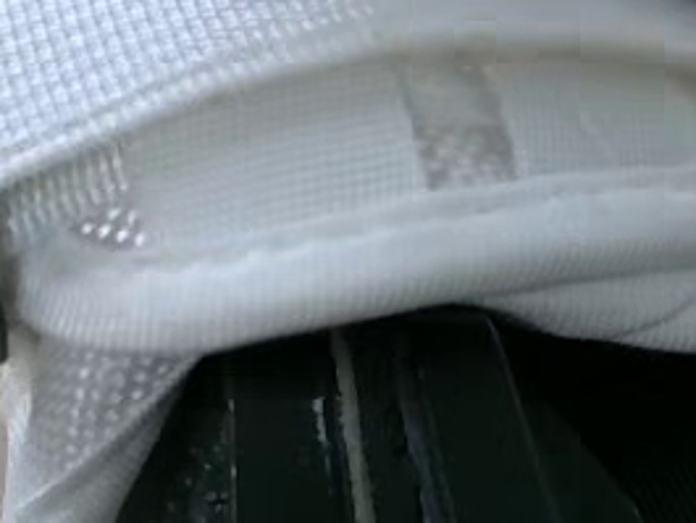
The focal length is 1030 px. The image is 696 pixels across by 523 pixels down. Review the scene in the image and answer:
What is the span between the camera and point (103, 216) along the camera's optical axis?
6.7 cm

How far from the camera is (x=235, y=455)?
0.062 m

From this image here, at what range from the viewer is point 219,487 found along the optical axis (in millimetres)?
62

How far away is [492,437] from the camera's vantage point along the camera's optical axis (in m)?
0.064

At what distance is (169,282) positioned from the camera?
66 mm

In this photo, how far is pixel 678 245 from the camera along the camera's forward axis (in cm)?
7.9

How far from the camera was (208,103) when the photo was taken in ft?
0.214

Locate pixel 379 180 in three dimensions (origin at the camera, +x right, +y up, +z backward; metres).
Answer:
(0.002, 0.005, -0.069)

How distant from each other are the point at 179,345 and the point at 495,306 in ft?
0.071

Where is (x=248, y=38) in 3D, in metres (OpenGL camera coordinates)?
(-0.007, 0.015, -0.067)

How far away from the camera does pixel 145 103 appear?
6.4 cm

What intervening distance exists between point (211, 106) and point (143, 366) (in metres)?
0.018

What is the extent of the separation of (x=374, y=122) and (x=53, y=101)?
21 mm

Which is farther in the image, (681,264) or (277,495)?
(681,264)

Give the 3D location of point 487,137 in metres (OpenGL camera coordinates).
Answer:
(0.010, 0.009, -0.072)

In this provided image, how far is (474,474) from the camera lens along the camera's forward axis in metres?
0.063

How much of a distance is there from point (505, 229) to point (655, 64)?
0.068 feet
